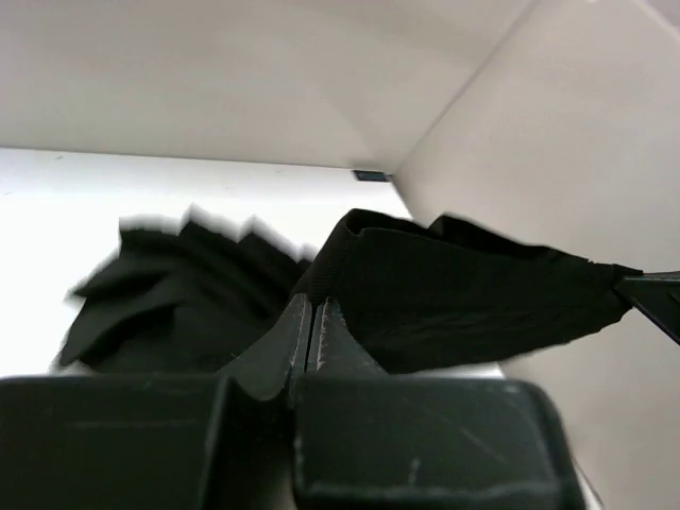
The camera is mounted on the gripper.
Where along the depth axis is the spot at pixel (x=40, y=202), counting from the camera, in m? 0.558 meters
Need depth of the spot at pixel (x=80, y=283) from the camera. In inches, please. 20.4 inches
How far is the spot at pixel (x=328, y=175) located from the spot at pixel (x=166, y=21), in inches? 17.7 inches
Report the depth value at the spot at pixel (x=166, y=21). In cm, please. 53.4 centimeters
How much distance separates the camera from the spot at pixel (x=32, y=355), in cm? 45.9 centimeters
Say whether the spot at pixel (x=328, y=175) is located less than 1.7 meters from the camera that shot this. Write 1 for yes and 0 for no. 1
